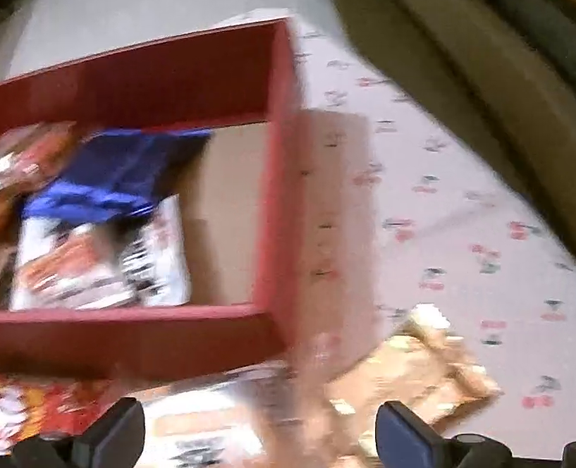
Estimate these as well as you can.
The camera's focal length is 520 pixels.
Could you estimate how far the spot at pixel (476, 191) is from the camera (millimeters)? That's 282 millimeters.
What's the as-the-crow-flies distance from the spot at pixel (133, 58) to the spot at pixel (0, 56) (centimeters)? Roughly 115.9 centimeters.
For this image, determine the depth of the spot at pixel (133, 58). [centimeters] 30.7 centimeters, roughly.
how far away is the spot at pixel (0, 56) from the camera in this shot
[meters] Approximately 1.188 meters.
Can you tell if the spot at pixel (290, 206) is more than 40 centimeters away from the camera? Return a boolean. false
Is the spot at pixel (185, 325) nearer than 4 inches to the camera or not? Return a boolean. false
